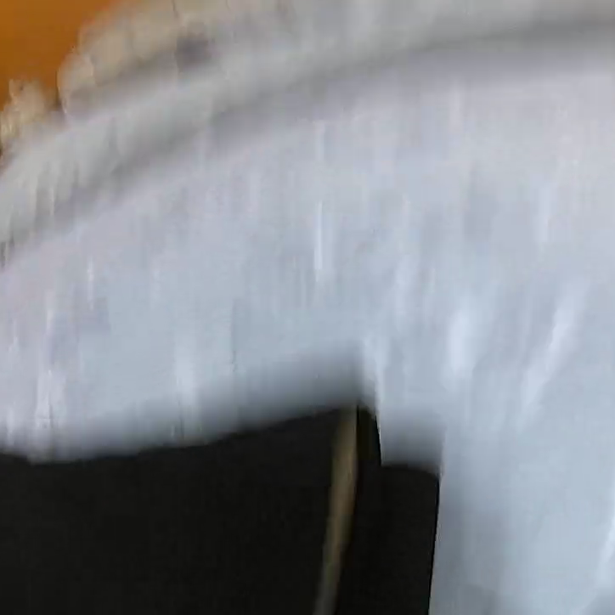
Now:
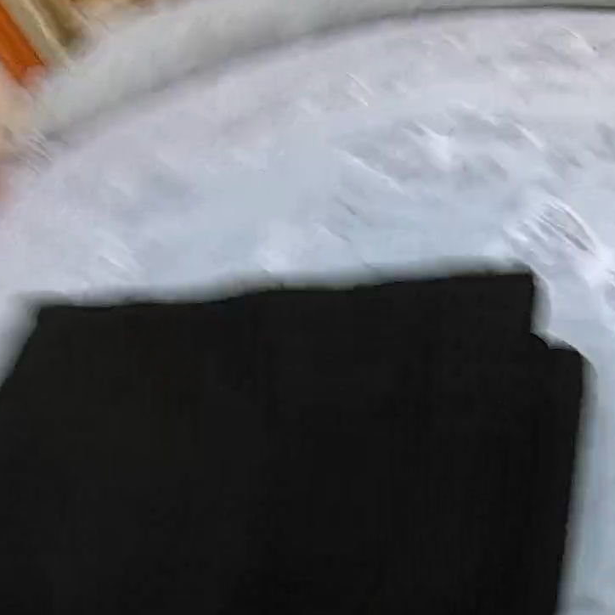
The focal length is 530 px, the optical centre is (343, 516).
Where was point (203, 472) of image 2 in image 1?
[131, 584]
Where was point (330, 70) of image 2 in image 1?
[228, 170]
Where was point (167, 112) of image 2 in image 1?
[87, 223]
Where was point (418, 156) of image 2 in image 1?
[302, 257]
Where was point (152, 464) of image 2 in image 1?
[91, 581]
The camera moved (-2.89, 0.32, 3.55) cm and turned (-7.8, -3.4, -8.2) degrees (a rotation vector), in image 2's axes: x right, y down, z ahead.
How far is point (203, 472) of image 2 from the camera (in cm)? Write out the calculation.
Match in image 1: (131, 584)
Lens distortion: too large to triangulate
Estimated depth ≈ 18.2 cm
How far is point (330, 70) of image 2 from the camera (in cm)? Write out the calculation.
Match in image 1: (228, 170)
Lens distortion: too large to triangulate
Estimated depth ≈ 47.3 cm
